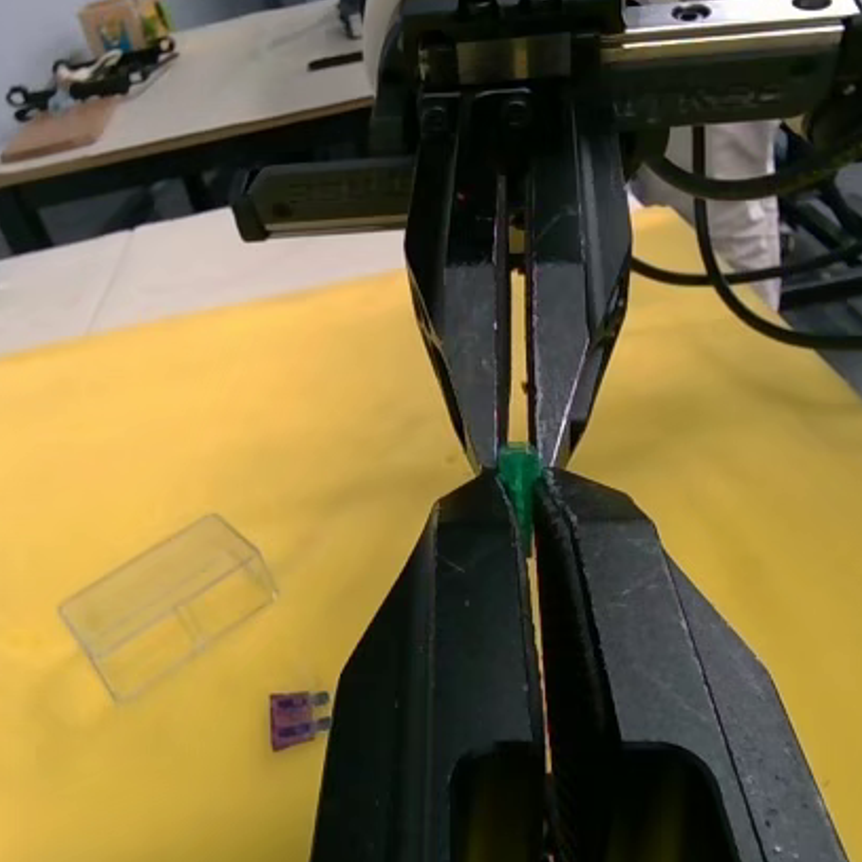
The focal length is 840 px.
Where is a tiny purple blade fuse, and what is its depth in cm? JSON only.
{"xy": [296, 719], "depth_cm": 24.7}
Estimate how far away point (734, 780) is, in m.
0.06
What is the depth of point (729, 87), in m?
0.14
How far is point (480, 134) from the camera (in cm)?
14.7
